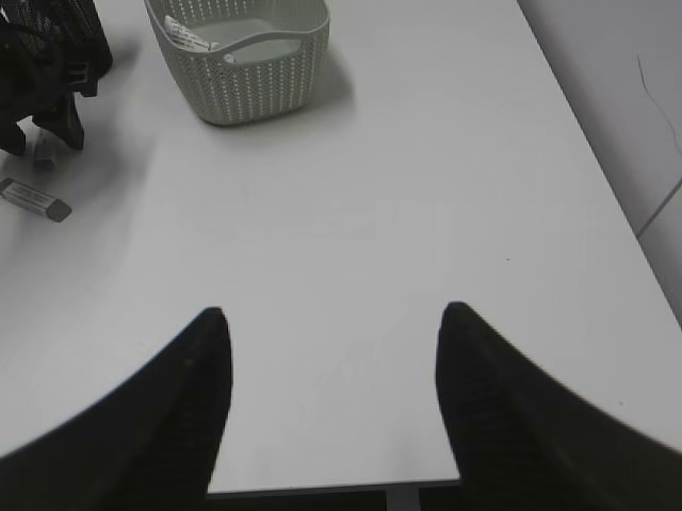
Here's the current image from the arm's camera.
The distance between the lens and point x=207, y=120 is fifty centimetres.
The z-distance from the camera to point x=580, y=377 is thirty-five centimetres.
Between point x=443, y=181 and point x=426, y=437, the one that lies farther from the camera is point x=443, y=181.
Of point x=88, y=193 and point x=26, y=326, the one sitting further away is point x=88, y=193.
